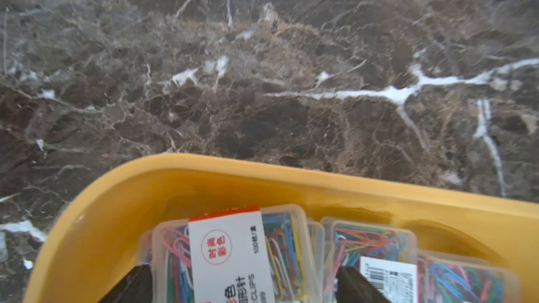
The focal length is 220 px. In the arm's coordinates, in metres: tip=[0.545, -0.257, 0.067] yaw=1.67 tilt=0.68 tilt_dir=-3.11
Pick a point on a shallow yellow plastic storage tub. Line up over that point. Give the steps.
Shallow yellow plastic storage tub: pixel (159, 188)
Going straight down, the gripper lands at: (243, 276)
Error right in the picture ~ -0.039 m
Error up in the picture ~ 0.035 m
Picture right, in the arm's axes = (cos(yaw), sin(yaw)) = (cos(1.67), sin(1.67)) = (-0.099, 0.995)
Picture up, in the arm's axes = (-sin(yaw), cos(yaw)) = (-0.995, -0.099)
Move = error right * picture right + error up * picture up = -0.039 * (-0.099, 0.995) + 0.035 * (-0.995, -0.099) = (-0.031, -0.042) m
Goal = tip + move = (0.545, -0.257) + (-0.031, -0.042) = (0.514, -0.299) m
Distance to move = sqrt((-0.031)**2 + (-0.042)**2) = 0.052 m
Lined up before the move (within 0.02 m)? 0.052 >= 0.02, so no
